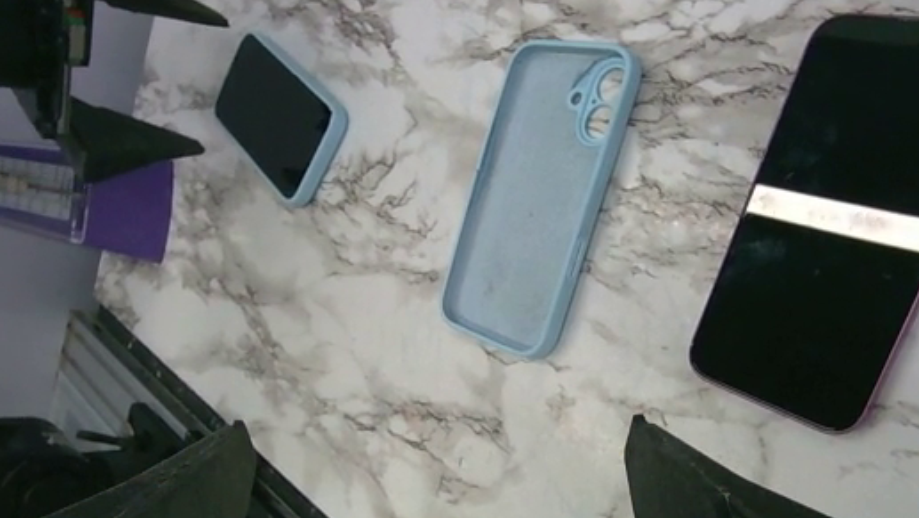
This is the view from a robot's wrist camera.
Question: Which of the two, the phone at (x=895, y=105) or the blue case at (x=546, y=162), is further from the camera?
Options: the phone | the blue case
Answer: the blue case

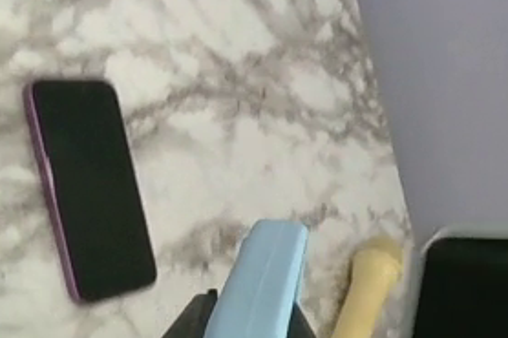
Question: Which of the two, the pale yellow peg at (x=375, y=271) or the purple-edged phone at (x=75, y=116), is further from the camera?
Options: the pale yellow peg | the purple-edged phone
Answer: the pale yellow peg

